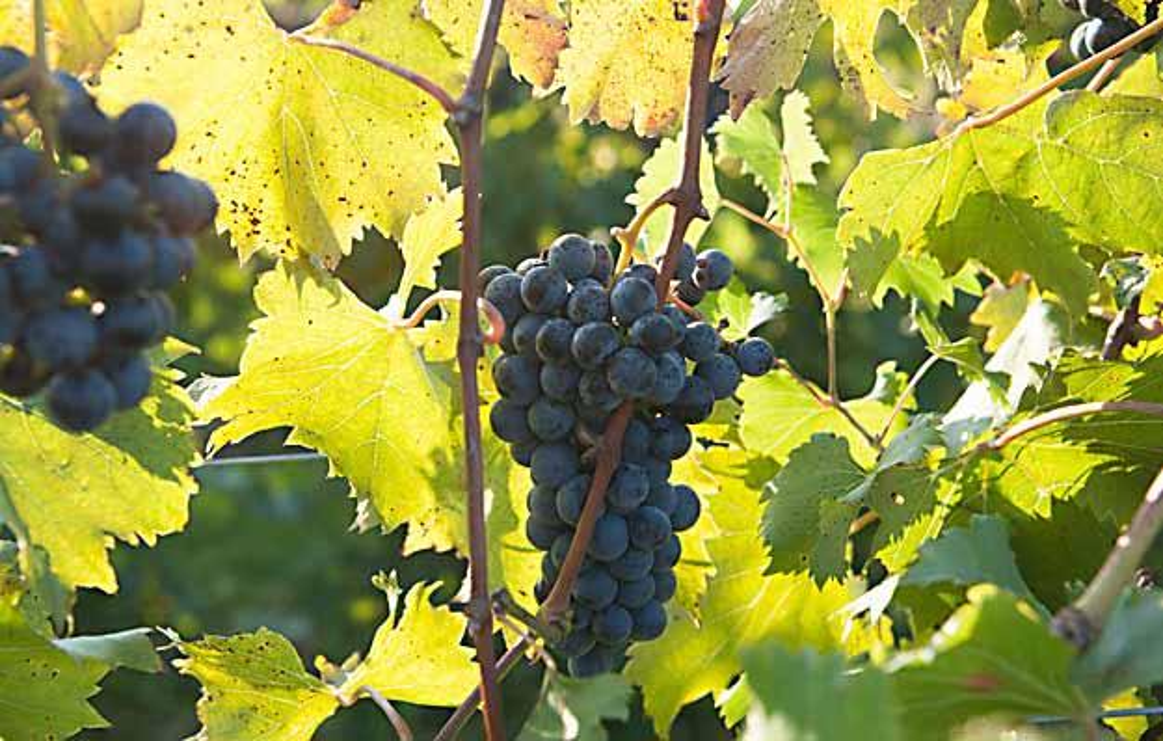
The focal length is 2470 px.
The z-distance from the camera to the bunch of grapes in shade at x=574, y=406 is seventy-nine centimetres.
The bunch of grapes in shade at x=574, y=406 measures nine centimetres across.
A ruler laid along the grape leaf at x=365, y=412 would read about thirteen centimetres.
